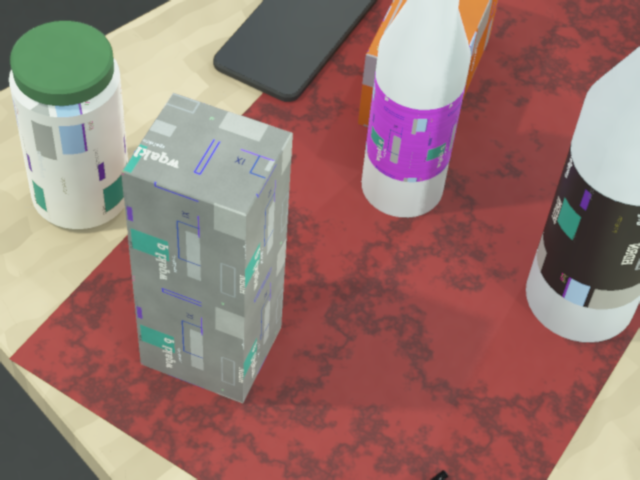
Q1. Need depth of the box located at (208, 243) from the camera.
a. 284.1cm
b. 114.1cm
c. 72.3cm
d. 180.0cm
A1. c.

Q2. How far off is the jar located at (70, 122) from whoever took this picture?
a. 127.2cm
b. 83.0cm
A2. b.

Q3. what is distance of point (273, 260) to the camera
a. 113.8cm
b. 54.9cm
c. 79.1cm
d. 38.2cm
A3. c.

Q4. I'd like to know the distance between the box located at (208, 243) and the jar located at (70, 122).
a. 16.3cm
b. 32.1cm
A4. a.

Q5. Which would the camera see as farther away: point (310, 71) or point (243, 273)?
a. point (243, 273)
b. point (310, 71)
A5. b.

Q6. Is point (195, 236) more than 100cm from where the picture was taken?
a. No
b. Yes
A6. a.

Q7. Distance between point (195, 236) and point (243, 273) please
a. 1.6cm
b. 3.4cm
c. 0.7cm
A7. b.

